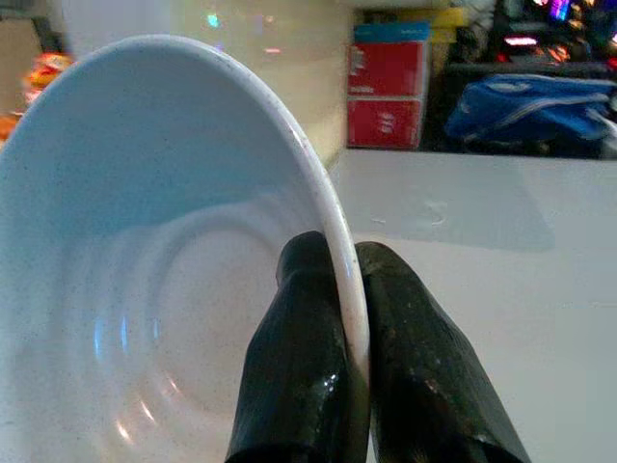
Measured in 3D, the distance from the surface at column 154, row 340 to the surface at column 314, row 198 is eleven centimetres.
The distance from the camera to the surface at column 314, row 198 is seven centimetres.
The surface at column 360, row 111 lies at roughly eighty centimetres from the camera.
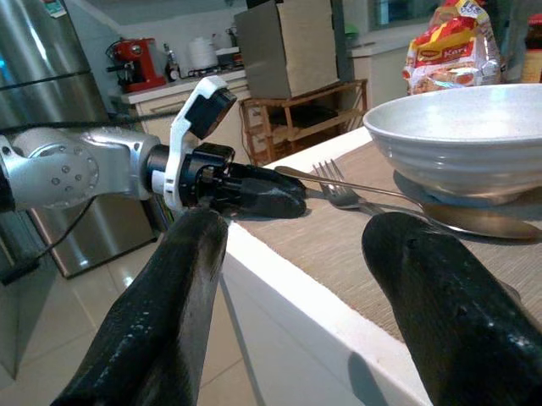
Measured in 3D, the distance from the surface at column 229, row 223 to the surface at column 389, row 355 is seventeen centimetres.
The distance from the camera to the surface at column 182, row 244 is eight centimetres.
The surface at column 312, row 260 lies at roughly twenty-two centimetres from the camera.
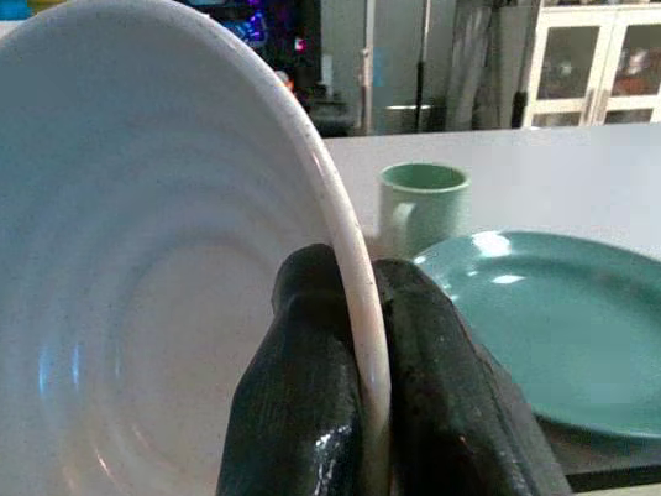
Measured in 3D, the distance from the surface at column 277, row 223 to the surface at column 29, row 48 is seven centimetres.
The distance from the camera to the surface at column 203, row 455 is thirteen centimetres.
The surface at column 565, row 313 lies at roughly thirty-eight centimetres from the camera.
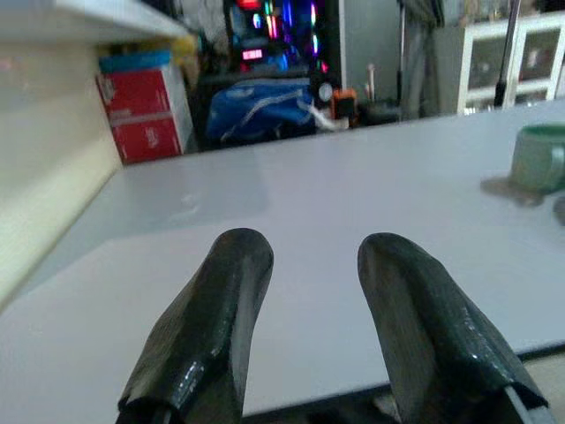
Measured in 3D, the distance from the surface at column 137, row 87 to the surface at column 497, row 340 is ninety-three centimetres.
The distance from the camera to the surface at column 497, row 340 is six centimetres.
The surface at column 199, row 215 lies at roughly fifty-five centimetres from the camera.
